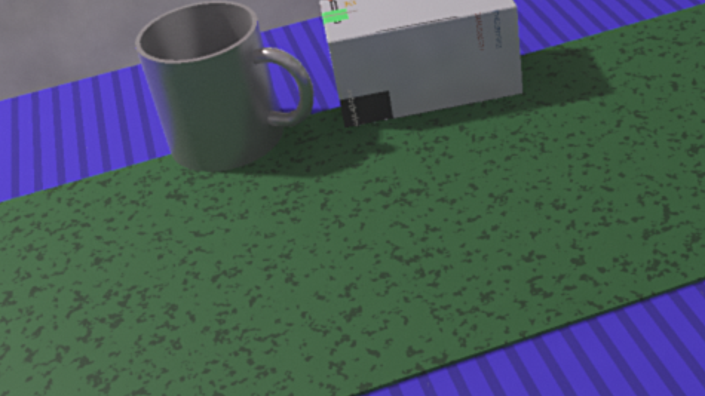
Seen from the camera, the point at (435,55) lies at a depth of 68.4 centimetres.
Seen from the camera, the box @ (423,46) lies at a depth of 67.8 centimetres.
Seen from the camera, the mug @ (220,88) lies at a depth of 65.6 centimetres.
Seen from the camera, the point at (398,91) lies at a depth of 69.7 centimetres.
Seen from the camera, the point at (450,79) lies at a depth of 69.6 centimetres.
